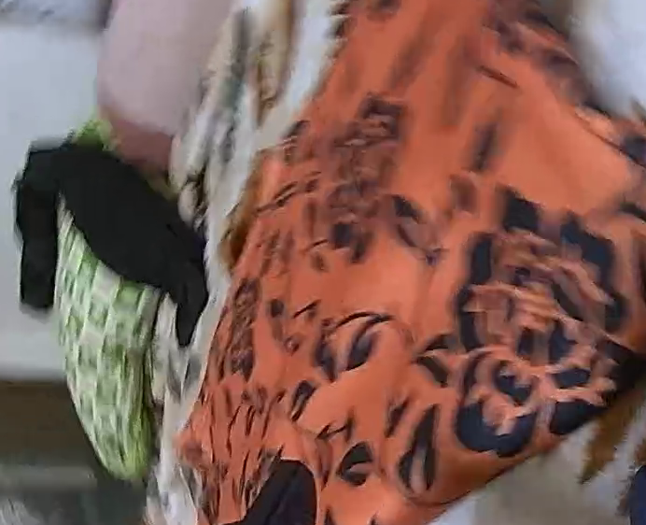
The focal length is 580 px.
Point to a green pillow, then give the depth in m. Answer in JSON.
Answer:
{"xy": [102, 367], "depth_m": 0.853}

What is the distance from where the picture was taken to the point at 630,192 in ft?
0.415

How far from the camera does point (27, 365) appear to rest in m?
1.472

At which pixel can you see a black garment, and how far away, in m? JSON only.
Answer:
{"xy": [111, 218], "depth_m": 0.785}

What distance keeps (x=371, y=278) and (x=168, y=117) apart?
637 mm

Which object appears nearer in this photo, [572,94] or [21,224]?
[572,94]

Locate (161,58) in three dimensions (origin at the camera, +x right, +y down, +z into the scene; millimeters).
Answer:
(-230, -274, 729)

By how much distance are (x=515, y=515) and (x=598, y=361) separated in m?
0.073

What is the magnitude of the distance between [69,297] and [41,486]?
2.470 ft

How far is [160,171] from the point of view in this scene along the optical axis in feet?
2.772

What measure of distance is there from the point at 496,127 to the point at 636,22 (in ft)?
0.186

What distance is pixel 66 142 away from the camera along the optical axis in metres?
0.910

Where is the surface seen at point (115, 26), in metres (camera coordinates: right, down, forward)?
(-0.322, -0.344, 0.764)

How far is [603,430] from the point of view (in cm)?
14.3

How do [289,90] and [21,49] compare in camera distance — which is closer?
[289,90]

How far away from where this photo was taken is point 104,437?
914 mm

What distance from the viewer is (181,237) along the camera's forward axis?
0.740 metres

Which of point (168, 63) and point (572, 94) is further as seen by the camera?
point (168, 63)

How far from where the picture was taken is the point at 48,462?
1341 millimetres
